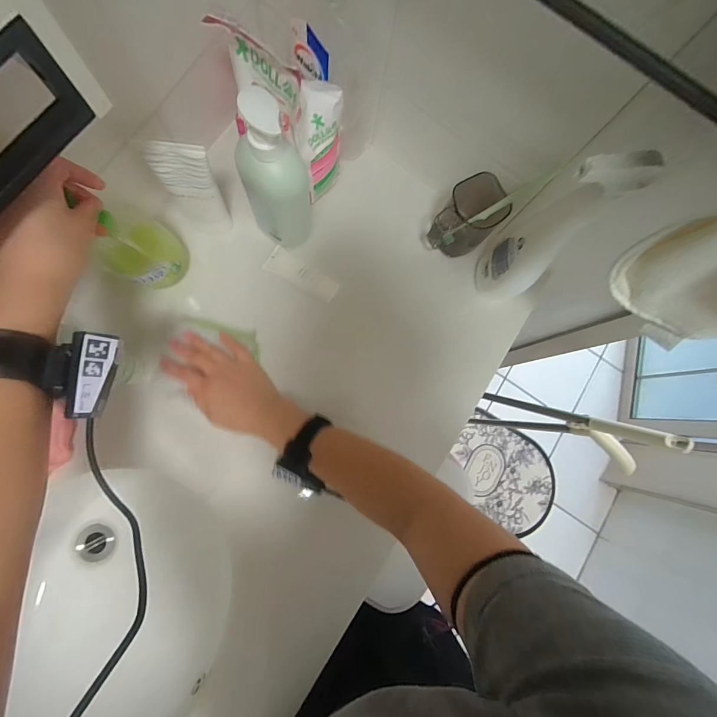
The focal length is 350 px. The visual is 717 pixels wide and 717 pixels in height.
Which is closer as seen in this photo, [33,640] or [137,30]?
[137,30]

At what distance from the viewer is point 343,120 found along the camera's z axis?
0.499m

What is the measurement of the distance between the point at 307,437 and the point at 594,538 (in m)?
1.470

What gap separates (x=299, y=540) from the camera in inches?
19.11

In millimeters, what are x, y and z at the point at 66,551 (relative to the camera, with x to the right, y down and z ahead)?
(-500, 330, 600)

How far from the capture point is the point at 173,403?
48.4cm

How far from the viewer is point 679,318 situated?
12.51 inches

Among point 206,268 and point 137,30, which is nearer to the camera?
point 137,30

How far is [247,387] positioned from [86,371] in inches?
8.30

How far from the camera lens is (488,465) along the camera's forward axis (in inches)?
54.24

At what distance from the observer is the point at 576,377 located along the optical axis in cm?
158.3

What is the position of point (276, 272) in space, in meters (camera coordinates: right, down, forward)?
(-0.125, -0.130, 0.531)

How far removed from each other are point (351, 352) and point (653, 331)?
1.171 ft

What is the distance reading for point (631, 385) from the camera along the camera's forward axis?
1517 millimetres

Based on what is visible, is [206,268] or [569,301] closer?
[206,268]

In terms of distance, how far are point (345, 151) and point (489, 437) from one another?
1.198m

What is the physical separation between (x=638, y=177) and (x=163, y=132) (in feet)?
1.762

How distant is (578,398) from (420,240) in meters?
1.394

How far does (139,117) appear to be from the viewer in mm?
407

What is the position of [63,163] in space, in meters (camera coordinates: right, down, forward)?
(-0.258, -0.171, 0.306)

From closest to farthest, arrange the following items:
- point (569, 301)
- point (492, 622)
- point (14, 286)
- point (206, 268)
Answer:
1. point (492, 622)
2. point (14, 286)
3. point (206, 268)
4. point (569, 301)

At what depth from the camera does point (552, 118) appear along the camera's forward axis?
41.6cm

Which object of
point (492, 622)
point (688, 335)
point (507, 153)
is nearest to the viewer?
point (492, 622)
